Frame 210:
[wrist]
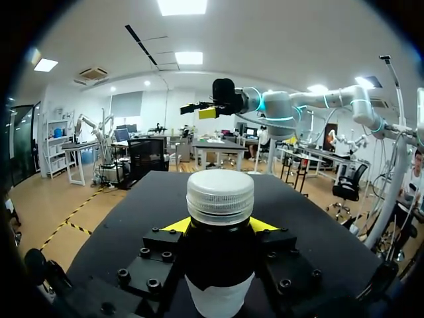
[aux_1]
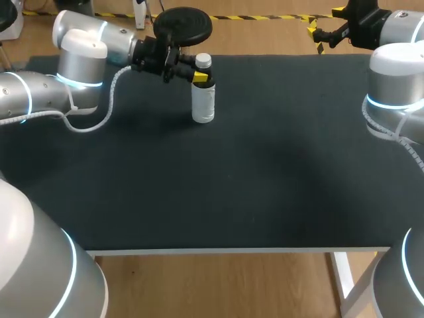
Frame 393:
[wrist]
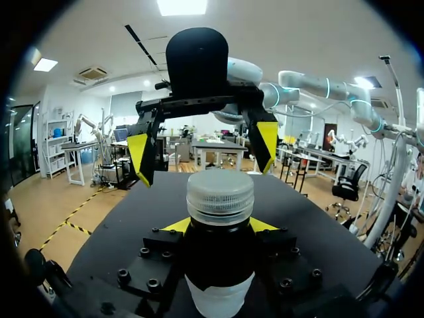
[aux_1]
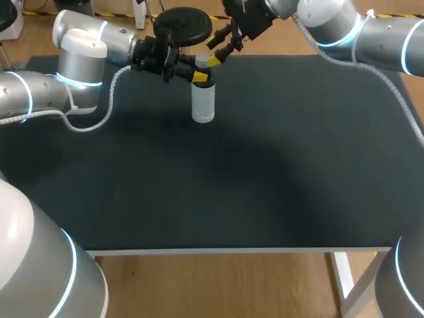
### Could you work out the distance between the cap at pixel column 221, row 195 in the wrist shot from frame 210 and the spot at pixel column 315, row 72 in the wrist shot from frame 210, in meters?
3.48

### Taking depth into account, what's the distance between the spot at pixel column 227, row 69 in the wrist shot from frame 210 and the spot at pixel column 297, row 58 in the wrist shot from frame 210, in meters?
1.62

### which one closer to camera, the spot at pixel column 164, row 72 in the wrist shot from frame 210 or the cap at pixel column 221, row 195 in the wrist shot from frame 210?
cap at pixel column 221, row 195 in the wrist shot from frame 210

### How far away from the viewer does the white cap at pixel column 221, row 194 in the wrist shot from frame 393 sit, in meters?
0.07

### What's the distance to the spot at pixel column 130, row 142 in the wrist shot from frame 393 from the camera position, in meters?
0.10

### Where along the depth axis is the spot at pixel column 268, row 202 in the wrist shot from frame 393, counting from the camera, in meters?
0.45

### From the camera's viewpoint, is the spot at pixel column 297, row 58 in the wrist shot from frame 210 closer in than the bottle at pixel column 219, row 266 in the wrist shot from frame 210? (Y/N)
N

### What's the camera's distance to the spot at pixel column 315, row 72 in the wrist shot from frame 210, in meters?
1.99

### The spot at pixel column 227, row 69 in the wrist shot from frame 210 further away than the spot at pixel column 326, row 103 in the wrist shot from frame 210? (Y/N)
Y

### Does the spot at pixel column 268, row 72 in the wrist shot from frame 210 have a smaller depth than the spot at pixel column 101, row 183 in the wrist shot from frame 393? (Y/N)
N

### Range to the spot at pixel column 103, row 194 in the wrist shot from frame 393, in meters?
1.72

